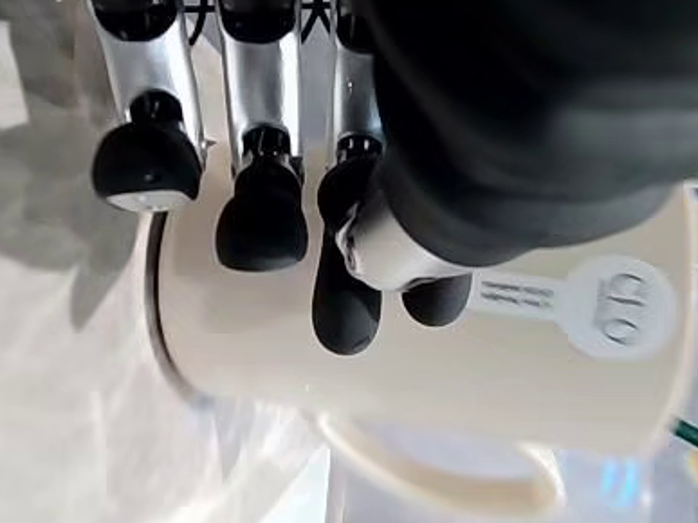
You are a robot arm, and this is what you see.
Input: Tell me the distance from the viewpoint to the spot at (112, 467). Measure in m. Round it. Digits only.
Output: 0.13
Input: Tell me the distance from the viewpoint to the spot at (343, 246). Measure in m. Round it. Digits only.
Output: 0.11
Input: Tell me the distance from the viewpoint to the spot at (168, 92). Measure in m. Round it. Digits only.
Output: 0.13
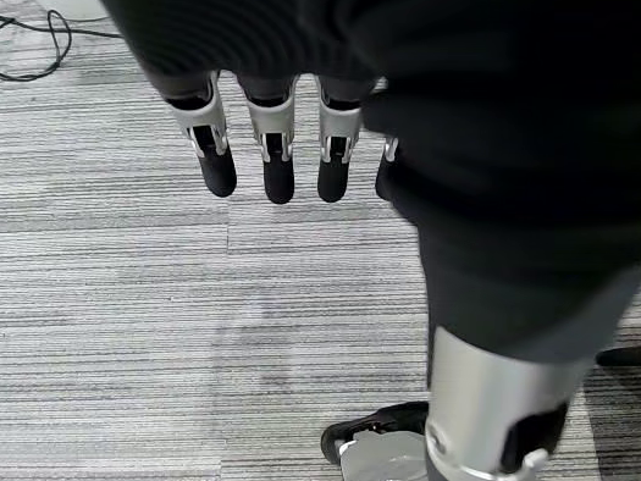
Input: Tell me the distance from the viewpoint to the spot at (349, 396). Measure in m. Round it. Digits only.
Output: 0.56
Input: Tell me the distance from the viewpoint to the spot at (485, 349). Measure in m. Round it. Digits only.
Output: 0.08
Input: Tell me the distance from the viewpoint to the spot at (278, 272). Measure in m. Round it. Digits only.
Output: 0.63
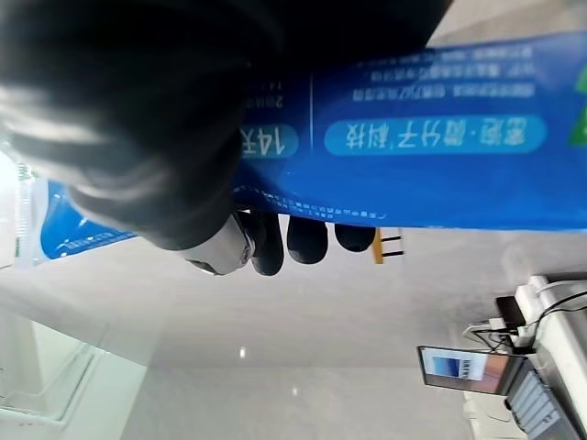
Input: Tell me the distance from the viewpoint to the spot at (512, 124). Measure in m. Round it. Digits only.
Output: 0.07
Input: Tell me the distance from the viewpoint to the spot at (361, 164). Measure in m. Round it. Digits only.
Output: 0.09
Input: Tell me the distance from the viewpoint to the spot at (530, 141). Measure in m. Round it. Digits only.
Output: 0.07
